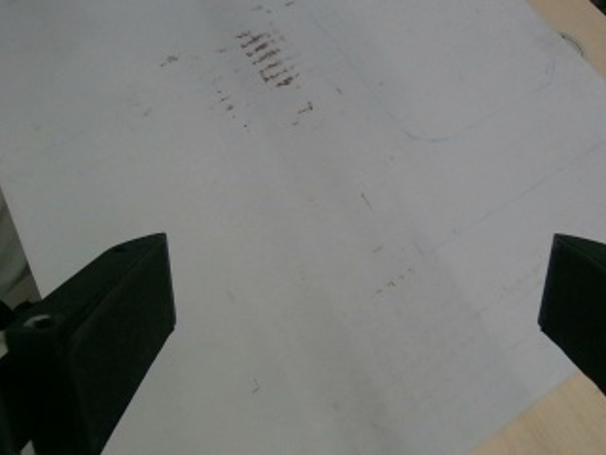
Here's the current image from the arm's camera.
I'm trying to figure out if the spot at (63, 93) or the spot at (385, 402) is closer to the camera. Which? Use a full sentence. From the camera's viewpoint, the closer of the spot at (63, 93) and the spot at (385, 402) is the spot at (385, 402).
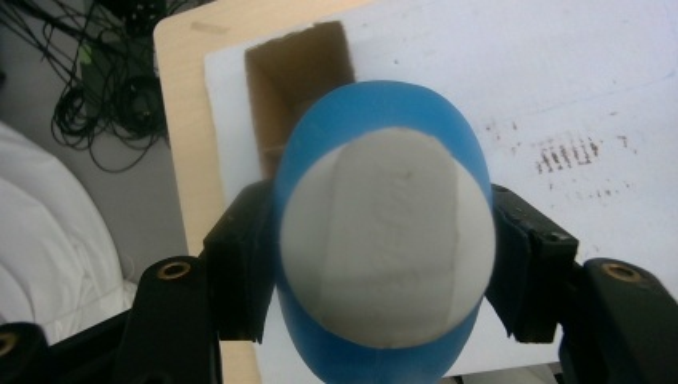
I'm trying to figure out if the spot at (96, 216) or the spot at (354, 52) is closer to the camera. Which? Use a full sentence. From the camera's viewpoint, the closer of the spot at (96, 216) and the spot at (354, 52) is the spot at (354, 52).
